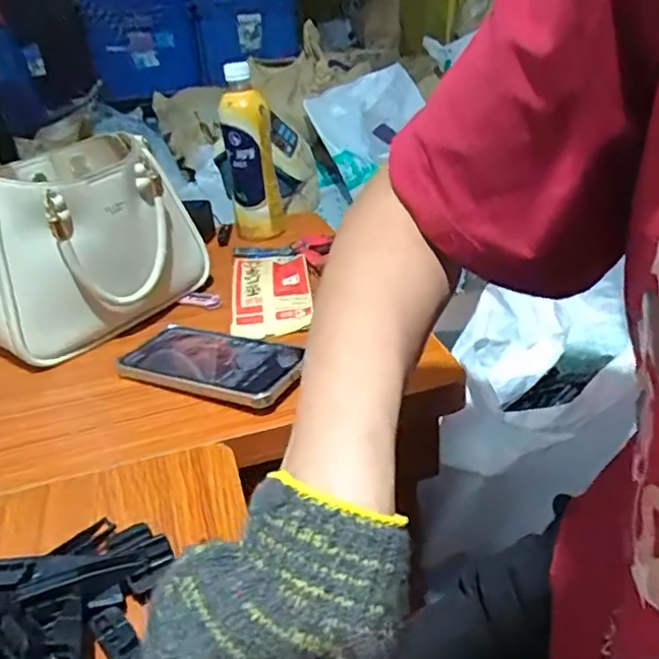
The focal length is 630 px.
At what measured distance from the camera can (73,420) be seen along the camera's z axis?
512 millimetres

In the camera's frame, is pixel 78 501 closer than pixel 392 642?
No

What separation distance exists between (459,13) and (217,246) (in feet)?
7.015

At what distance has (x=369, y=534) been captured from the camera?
219mm

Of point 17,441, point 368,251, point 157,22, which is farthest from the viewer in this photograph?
point 157,22

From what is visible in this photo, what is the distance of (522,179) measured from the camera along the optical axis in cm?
26.1

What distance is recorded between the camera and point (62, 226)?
1.767 ft

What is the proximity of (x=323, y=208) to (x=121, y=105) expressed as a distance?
83.1 cm

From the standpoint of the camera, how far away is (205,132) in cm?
188.1

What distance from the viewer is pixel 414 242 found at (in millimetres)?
306

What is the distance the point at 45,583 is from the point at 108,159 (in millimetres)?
457

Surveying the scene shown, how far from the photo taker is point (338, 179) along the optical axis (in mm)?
2054

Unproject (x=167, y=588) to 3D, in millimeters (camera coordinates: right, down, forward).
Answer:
(-58, 93, 225)

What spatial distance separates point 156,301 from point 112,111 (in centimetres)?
168.8

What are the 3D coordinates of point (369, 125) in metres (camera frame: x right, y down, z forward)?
(0.115, -0.582, 1.793)

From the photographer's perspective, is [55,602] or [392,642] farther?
[55,602]

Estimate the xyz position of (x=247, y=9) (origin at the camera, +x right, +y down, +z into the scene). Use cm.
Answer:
(-29.7, -116.1, 228.0)

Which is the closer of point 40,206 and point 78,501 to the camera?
point 78,501

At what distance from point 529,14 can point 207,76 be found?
2.449 m

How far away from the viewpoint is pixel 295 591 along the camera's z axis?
8.29 inches

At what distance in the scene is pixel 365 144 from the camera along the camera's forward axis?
186.6 centimetres

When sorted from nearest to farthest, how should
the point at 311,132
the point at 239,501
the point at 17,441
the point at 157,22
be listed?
the point at 239,501
the point at 17,441
the point at 311,132
the point at 157,22

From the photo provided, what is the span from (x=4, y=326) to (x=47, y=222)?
111mm
